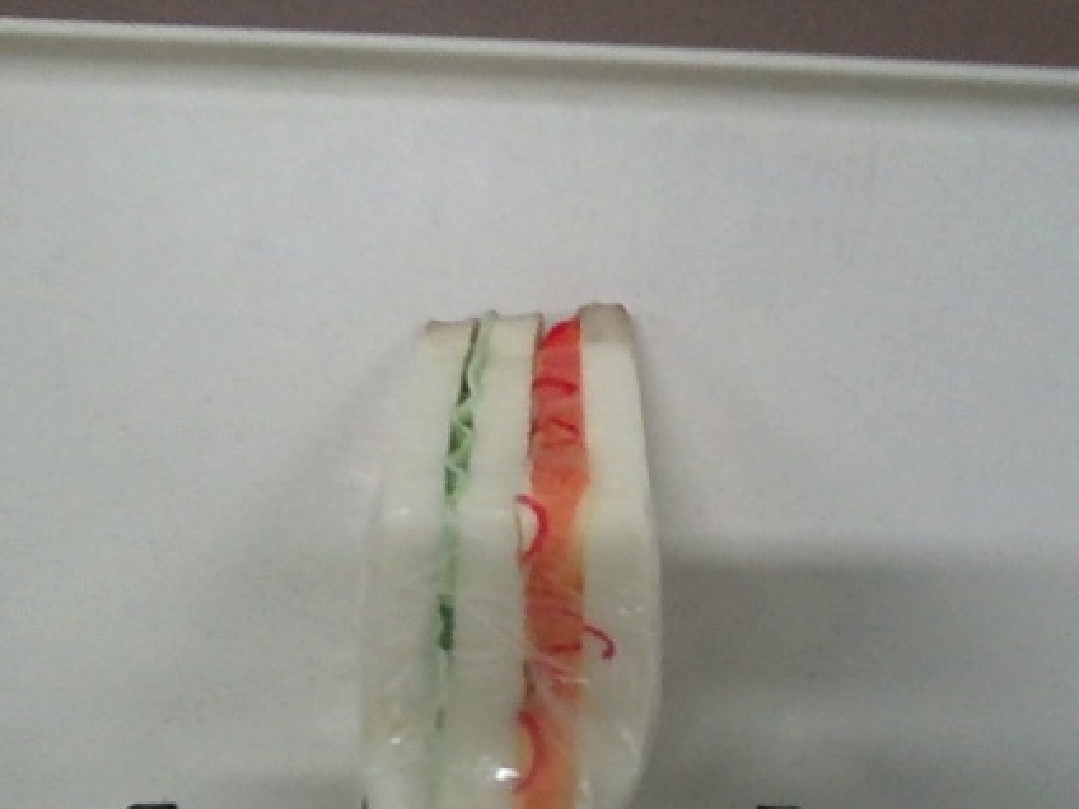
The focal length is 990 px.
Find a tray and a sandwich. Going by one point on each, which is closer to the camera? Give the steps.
Tray: at (1001, 393), depth ≈ 22.6 cm
Sandwich: at (505, 698), depth ≈ 15.9 cm
Depths: 15.9 < 22.6
Closer to the camera: sandwich
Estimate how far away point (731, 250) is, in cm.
22.2
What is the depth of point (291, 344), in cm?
22.5
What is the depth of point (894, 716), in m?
0.235
